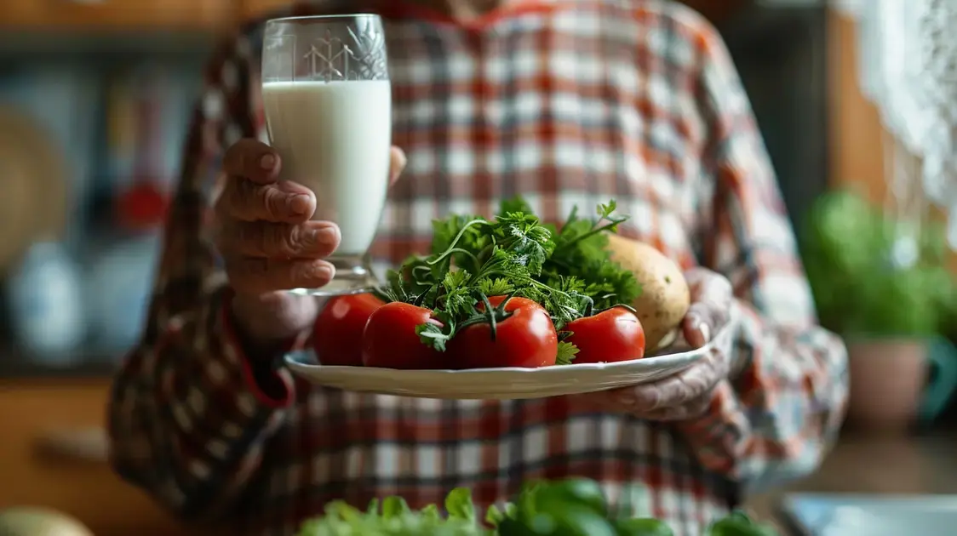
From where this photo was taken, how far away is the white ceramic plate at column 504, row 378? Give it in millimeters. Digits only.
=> 833
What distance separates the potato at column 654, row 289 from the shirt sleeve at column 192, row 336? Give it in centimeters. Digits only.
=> 41.1
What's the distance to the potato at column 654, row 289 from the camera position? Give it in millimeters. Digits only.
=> 994
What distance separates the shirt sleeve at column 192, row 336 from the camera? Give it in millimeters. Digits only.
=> 1229
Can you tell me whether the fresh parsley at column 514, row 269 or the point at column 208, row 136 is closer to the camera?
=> fresh parsley at column 514, row 269
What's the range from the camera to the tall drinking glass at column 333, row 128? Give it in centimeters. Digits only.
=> 97.4
